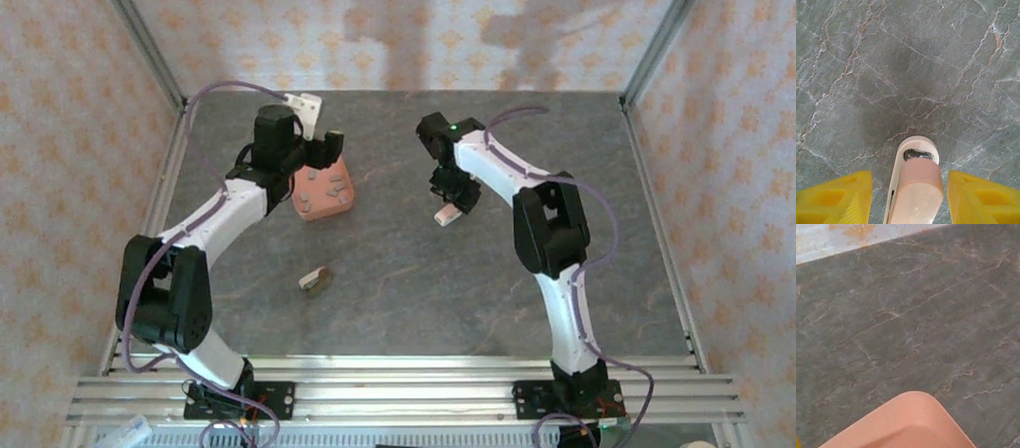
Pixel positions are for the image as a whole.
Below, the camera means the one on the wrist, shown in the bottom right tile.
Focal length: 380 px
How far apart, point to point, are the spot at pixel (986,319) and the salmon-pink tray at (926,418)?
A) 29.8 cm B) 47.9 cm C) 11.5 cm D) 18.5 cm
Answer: C) 11.5 cm
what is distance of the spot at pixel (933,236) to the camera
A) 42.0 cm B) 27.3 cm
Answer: A) 42.0 cm
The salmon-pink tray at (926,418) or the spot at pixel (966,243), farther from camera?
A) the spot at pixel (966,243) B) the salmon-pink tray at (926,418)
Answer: A) the spot at pixel (966,243)
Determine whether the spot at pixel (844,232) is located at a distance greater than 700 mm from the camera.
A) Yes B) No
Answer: B) No
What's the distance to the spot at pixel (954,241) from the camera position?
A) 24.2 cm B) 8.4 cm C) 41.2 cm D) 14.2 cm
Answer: C) 41.2 cm
